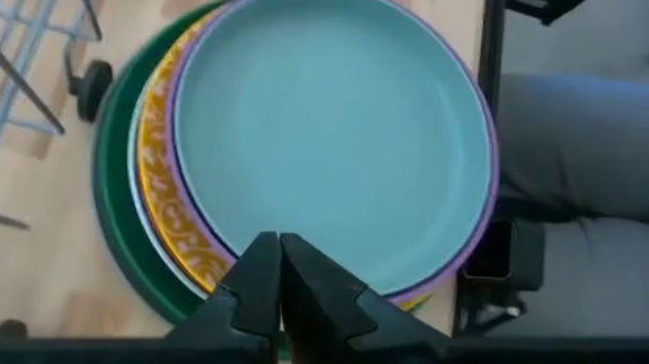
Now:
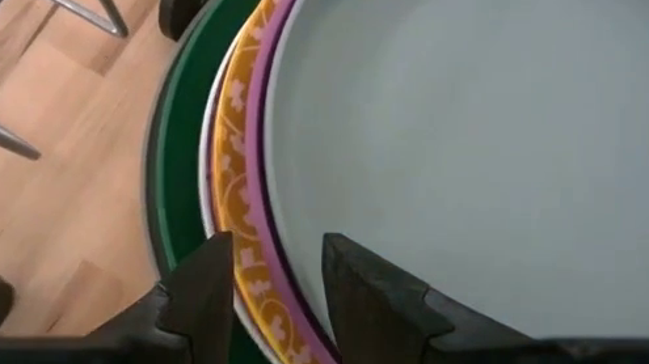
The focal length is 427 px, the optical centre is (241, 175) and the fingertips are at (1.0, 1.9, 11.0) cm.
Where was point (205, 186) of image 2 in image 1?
[143, 214]
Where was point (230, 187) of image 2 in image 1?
[161, 209]
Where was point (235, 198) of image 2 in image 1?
[165, 215]
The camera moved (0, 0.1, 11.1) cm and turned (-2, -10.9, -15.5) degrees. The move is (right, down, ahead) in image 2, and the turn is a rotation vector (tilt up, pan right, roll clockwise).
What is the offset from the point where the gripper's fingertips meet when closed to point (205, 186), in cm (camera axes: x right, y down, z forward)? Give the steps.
Same point in image 1: (143, 214)
Lens distortion: small, but the point shifts too little to triangulate reliably
Estimated depth ≈ 15.9 cm
Right of the camera = (x - centre x) * depth / focal length = (205 - 241) * 15.9 / 427 = -1.3 cm
Down from the camera = (y - centre y) * depth / focal length = (186 - 175) * 15.9 / 427 = 0.4 cm
From the fingertips = (right, down, depth) - fingertips = (-1.3, 0.4, 15.9) - (1.0, 1.9, 11.0) = (-2.3, -1.5, 4.9) cm
Is that point where the fingertips would close? no
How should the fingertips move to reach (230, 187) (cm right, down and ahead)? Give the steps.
Same point in image 1: (161, 209)
Lens distortion: small
Corrected for the turn = (161, 209) rotated by (2, 10.9, 15.5) degrees = (238, 182)
Parallax in x = 238 - 230 = 8 px, too small to triangulate
Estimated depth ≈ 13.0 cm
Right of the camera = (x - centre x) * depth / focal length = (230 - 241) * 13.0 / 427 = -0.3 cm
Down from the camera = (y - centre y) * depth / focal length = (187 - 175) * 13.0 / 427 = 0.4 cm
From the fingertips = (right, down, depth) - fingertips = (-0.3, 0.4, 13.0) - (1.0, 1.9, 11.0) = (-1.3, -1.5, 2.0) cm
Is that point where the fingertips would close? no
